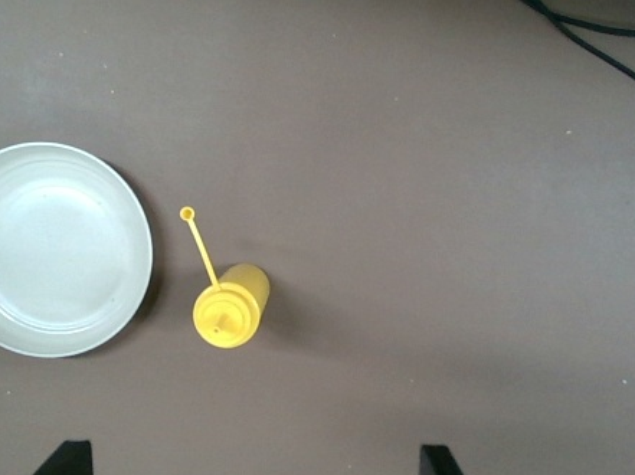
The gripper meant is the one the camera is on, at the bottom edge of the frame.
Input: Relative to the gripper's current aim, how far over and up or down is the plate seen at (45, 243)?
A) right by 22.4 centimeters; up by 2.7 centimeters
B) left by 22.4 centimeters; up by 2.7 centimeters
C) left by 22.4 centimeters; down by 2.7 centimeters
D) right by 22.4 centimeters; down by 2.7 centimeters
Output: B) left by 22.4 centimeters; up by 2.7 centimeters
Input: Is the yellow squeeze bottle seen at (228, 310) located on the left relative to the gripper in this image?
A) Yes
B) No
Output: A) Yes
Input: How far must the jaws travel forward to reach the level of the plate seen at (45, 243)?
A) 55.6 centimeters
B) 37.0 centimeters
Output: B) 37.0 centimeters
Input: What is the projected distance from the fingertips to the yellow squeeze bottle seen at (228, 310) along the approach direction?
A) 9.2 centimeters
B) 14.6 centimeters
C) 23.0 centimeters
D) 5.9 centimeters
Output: C) 23.0 centimeters
